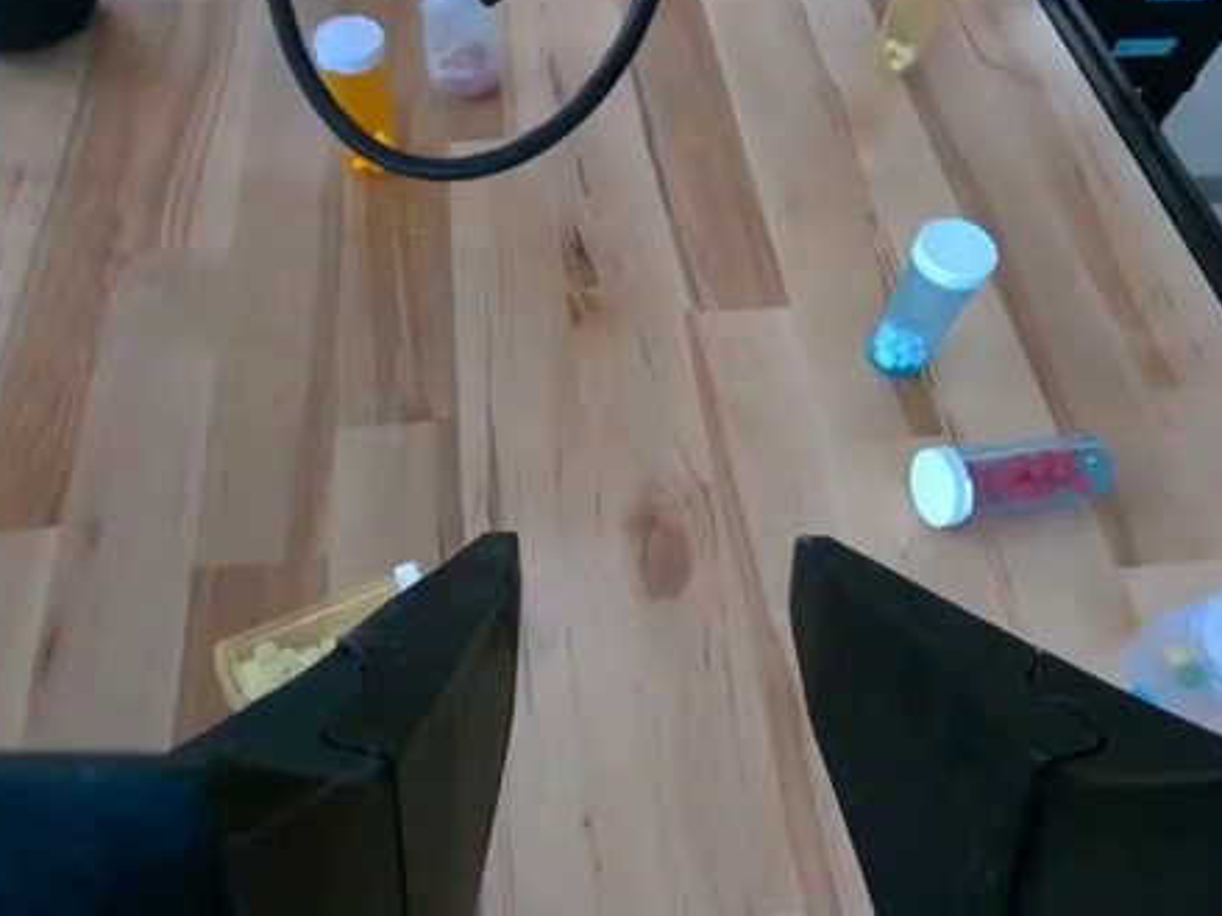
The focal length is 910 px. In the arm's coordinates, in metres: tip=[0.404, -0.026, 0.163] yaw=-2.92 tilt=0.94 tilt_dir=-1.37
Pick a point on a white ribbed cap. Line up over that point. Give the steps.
White ribbed cap: pixel (346, 37)
Spot straight below the gripper: (607, 835)
Error right in the picture: about -0.102 m
Error up in the picture: about 0.268 m
Picture right, in the arm's axes = (cos(yaw), sin(yaw)) = (cos(-2.92), sin(-2.92)) = (-0.976, -0.220)
Picture up, in the arm's axes = (-sin(yaw), cos(yaw)) = (0.220, -0.976)
Move = error right * picture right + error up * picture up = -0.102 * (-0.976, -0.220) + 0.268 * (0.220, -0.976) = (0.159, -0.239) m
New position = tip + move = (0.404, -0.026) + (0.159, -0.239) = (0.563, -0.265) m
Distance to move = sqrt(0.159^2 + (-0.239)^2) = 0.287 m
Lined up before moving (within 0.02 m)? 0.287 >= 0.02, so no
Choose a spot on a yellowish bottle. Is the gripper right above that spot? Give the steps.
Yellowish bottle: pixel (908, 40)
Spot straight below the gripper: (607, 835)
Error right in the picture: about 0.151 m
Error up in the picture: about 0.360 m
Picture right, in the arm's axes = (cos(yaw), sin(yaw)) = (cos(-2.92), sin(-2.92)) = (-0.976, -0.220)
Picture up, in the arm's axes = (-sin(yaw), cos(yaw)) = (0.220, -0.976)
Move = error right * picture right + error up * picture up = 0.151 * (-0.976, -0.220) + 0.360 * (0.220, -0.976) = (-0.068, -0.385) m
New position = tip + move = (0.404, -0.026) + (-0.068, -0.385) = (0.336, -0.411) m
Distance to move = sqrt((-0.068)^2 + (-0.385)^2) = 0.391 m
Lined up (within 0.02 m)? 0.391 >= 0.02, so no
